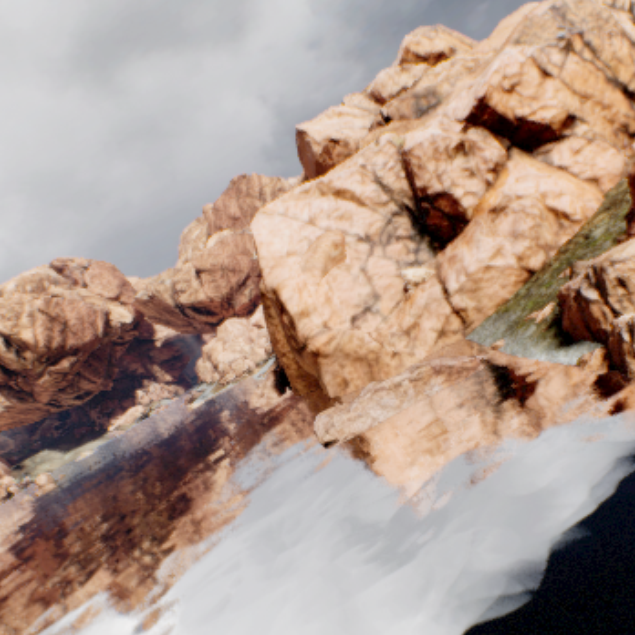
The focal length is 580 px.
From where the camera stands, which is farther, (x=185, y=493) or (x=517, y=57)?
(x=517, y=57)

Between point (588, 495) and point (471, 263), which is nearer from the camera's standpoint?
point (588, 495)

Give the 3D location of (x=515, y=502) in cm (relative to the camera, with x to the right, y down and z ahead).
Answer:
(741, 690, 2061)

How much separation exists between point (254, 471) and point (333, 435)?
7908 mm

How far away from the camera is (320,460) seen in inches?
1488

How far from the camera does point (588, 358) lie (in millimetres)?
30041

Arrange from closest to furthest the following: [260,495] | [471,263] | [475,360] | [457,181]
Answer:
[260,495], [475,360], [471,263], [457,181]

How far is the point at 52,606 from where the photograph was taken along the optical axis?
36318mm

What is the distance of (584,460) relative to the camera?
21.1 meters

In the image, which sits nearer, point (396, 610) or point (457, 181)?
point (396, 610)

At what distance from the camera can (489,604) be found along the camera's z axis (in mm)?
15717

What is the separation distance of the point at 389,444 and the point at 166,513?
2089cm

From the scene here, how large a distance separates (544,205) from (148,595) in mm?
44826

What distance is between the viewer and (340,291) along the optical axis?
60.5 meters

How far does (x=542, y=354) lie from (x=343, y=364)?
71.6 ft

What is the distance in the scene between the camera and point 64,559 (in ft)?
154

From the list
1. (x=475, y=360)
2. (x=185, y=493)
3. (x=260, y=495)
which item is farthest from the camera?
(x=185, y=493)

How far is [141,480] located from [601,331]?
51.2m

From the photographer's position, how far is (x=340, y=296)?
60.2 metres

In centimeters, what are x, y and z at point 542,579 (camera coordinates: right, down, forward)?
(659, 760, 1570)

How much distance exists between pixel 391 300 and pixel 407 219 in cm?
959

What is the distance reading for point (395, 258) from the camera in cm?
6325

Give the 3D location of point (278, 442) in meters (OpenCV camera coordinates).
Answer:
(-3.27, 10.76, 48.73)
